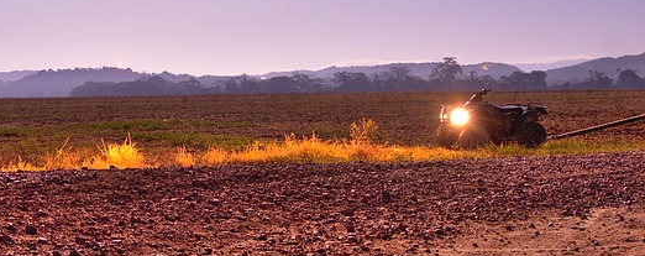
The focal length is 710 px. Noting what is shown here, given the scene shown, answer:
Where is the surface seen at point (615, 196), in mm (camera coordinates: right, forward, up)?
(3537, 9018, -806)

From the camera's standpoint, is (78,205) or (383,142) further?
(383,142)

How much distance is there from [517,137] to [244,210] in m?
11.8

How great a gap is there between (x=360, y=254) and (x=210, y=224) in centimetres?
196

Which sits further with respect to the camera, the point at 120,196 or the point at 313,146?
the point at 313,146

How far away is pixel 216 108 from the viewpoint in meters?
65.5

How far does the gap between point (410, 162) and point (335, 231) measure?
5.24 meters

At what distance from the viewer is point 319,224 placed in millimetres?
8052

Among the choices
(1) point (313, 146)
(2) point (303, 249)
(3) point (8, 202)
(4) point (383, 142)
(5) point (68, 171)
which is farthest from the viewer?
(4) point (383, 142)

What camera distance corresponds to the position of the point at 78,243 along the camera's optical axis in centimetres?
694

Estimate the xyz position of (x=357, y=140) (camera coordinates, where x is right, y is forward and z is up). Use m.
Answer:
(0.96, 20.52, -0.33)

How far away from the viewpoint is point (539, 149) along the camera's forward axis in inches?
700

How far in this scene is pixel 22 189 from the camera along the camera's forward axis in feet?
30.7

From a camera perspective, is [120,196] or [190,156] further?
[190,156]

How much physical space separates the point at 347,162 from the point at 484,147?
6.03m

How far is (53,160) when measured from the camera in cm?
1720

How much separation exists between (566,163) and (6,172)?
29.4ft

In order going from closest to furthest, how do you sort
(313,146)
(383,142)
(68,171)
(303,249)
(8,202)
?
(303,249) < (8,202) < (68,171) < (313,146) < (383,142)

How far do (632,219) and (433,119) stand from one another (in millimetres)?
37065

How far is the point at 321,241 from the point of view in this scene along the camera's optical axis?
7.28m

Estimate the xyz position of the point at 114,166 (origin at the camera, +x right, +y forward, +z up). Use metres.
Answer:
(-3.84, 12.89, -0.70)

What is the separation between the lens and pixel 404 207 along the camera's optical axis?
29.3ft

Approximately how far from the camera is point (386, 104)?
71.7 metres
